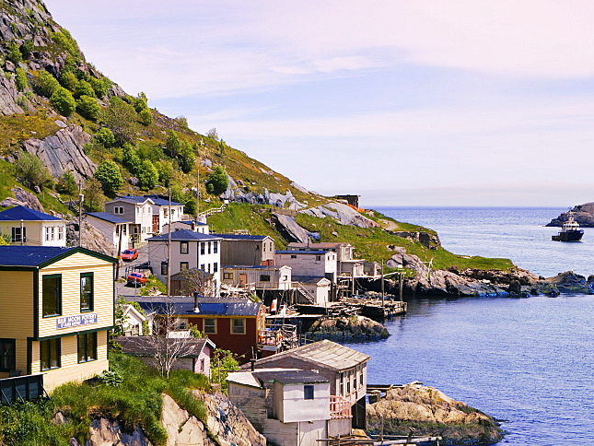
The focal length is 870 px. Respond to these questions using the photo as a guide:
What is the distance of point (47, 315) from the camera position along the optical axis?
35524 millimetres

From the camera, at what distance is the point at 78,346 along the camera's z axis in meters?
37.2

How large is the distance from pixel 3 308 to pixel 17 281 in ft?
4.31

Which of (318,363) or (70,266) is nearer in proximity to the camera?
(70,266)

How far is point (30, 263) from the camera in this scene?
3499cm

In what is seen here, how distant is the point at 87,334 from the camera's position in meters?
37.8

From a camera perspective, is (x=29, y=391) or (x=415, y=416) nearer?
(x=29, y=391)

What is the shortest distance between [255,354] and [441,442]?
47.9ft

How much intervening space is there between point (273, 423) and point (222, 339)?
20.4 meters

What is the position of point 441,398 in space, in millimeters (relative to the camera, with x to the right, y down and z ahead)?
(9829, 11934, 58183)

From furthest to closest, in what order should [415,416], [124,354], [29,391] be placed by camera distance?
1. [415,416]
2. [124,354]
3. [29,391]

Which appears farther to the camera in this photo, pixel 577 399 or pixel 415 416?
pixel 577 399

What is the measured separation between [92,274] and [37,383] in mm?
5961

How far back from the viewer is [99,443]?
32.6 metres

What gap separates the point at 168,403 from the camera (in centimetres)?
3654

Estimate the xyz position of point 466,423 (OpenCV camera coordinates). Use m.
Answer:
(11.08, 13.10, 55.84)

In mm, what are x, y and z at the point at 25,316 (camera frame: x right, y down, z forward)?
(-10841, 3747, 34992)

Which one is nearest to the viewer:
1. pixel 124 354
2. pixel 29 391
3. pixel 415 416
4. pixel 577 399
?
pixel 29 391

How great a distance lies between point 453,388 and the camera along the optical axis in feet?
228

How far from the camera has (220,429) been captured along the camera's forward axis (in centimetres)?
3800

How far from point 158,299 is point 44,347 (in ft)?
104

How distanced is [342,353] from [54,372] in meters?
18.2

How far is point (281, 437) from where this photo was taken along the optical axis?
42.1 m
